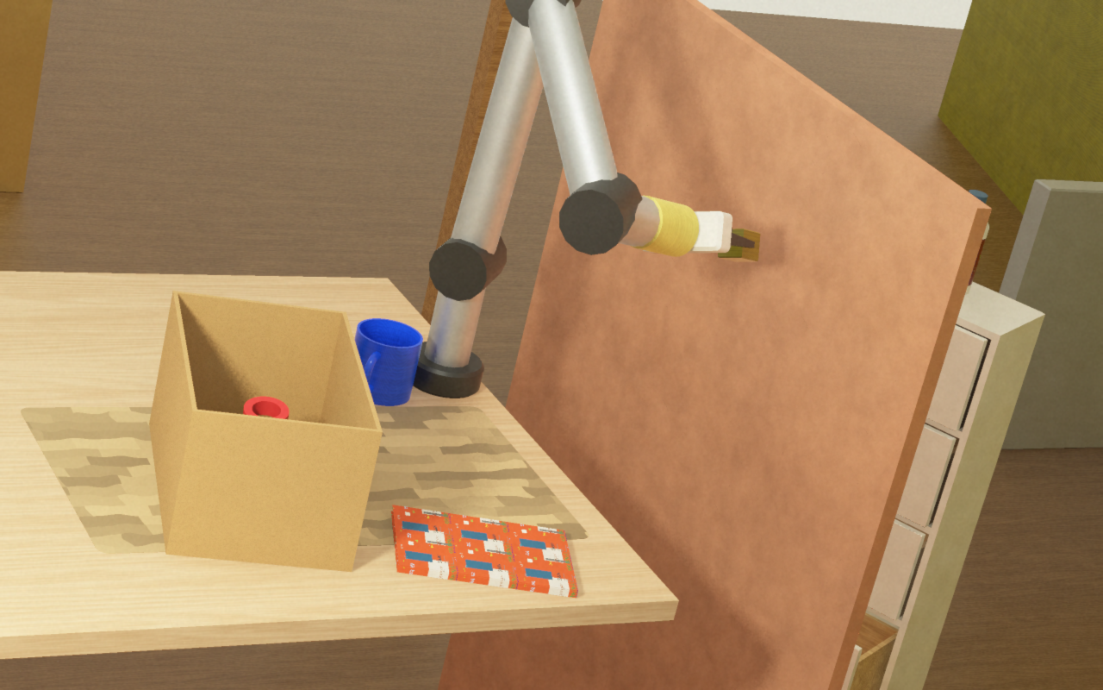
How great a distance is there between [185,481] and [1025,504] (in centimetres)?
303.7

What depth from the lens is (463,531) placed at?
2853 mm

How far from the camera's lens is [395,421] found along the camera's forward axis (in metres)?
3.095

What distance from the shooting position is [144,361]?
3090 millimetres

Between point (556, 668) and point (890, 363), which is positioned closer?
point (890, 363)

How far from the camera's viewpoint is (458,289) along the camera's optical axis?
10.287ft

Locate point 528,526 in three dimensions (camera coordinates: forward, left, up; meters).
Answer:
(2.900, 0.026, -0.206)

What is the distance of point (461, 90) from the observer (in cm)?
703.8

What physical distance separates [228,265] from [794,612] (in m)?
2.731

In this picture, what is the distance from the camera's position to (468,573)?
2.769 metres

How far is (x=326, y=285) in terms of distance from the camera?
3.431 metres

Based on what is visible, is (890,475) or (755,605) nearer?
(890,475)

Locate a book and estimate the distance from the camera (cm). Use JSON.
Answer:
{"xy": [482, 551], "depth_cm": 282.1}

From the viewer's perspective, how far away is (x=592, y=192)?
280.9 cm

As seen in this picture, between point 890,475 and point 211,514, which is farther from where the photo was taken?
point 890,475

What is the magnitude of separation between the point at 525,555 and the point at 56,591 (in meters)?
0.543

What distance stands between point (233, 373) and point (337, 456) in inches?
12.19

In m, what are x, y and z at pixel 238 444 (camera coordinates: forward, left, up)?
(2.639, 0.324, -0.103)
